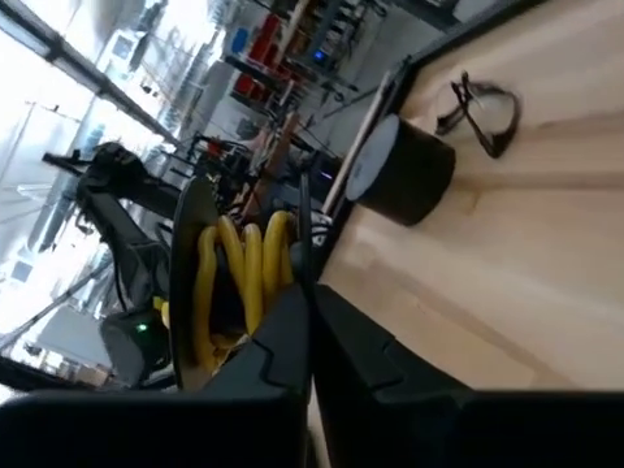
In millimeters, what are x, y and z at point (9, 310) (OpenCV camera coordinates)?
(-3182, 803, 4134)

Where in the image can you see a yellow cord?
[237,278]

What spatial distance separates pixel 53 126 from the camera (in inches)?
149.27

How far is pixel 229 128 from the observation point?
4.572 metres

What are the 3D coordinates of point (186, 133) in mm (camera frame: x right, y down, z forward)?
(-1405, -1126, 4587)

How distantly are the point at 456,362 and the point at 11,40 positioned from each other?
11.700ft

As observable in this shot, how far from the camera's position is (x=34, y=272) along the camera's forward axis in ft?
13.985

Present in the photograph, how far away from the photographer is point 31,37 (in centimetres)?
280.8

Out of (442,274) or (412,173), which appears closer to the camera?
(442,274)

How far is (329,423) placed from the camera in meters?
0.089

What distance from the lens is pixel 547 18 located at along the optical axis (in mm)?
418

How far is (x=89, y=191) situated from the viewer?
579mm

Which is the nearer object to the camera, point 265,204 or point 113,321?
point 113,321

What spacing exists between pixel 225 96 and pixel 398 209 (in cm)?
451.7

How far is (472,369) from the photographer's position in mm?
310

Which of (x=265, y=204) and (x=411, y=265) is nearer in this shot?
(x=411, y=265)

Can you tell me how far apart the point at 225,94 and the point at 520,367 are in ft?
15.590

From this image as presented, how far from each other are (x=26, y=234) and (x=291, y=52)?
11.218 feet
